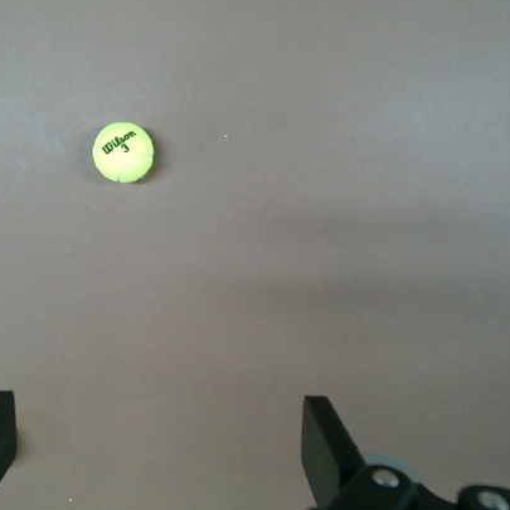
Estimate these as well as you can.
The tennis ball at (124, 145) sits 533 millimeters from the camera.
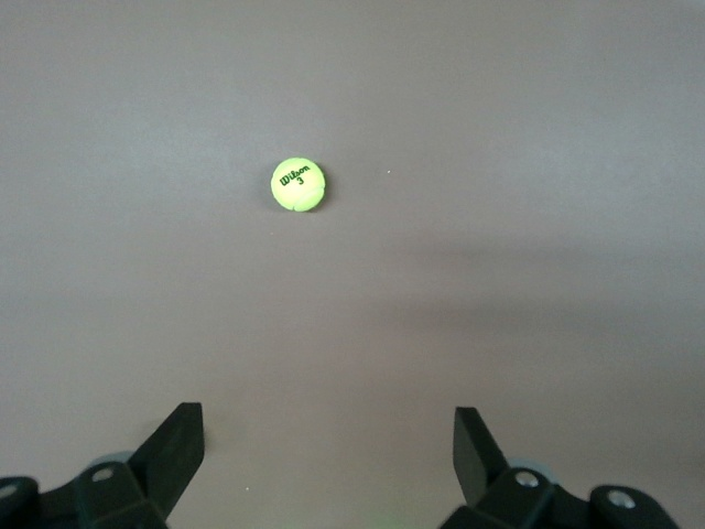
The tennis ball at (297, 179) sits 527 millimeters from the camera.
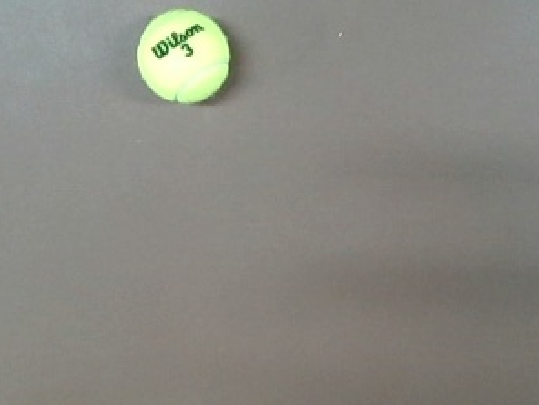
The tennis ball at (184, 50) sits 503 millimeters from the camera.
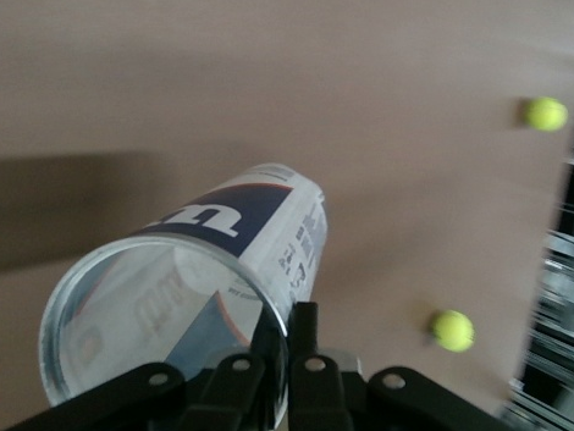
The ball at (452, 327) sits 816 millimeters from the camera.
